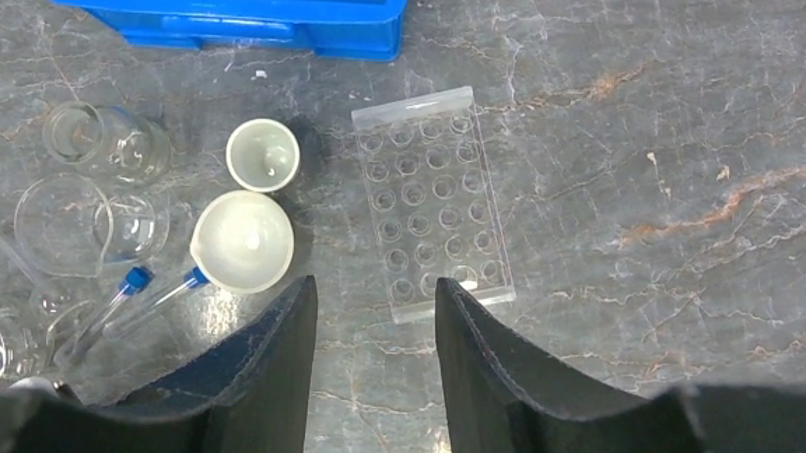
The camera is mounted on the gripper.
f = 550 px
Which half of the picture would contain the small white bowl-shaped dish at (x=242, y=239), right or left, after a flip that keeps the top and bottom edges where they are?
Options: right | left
right
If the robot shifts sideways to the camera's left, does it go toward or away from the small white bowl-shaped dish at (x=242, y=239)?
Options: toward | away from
toward
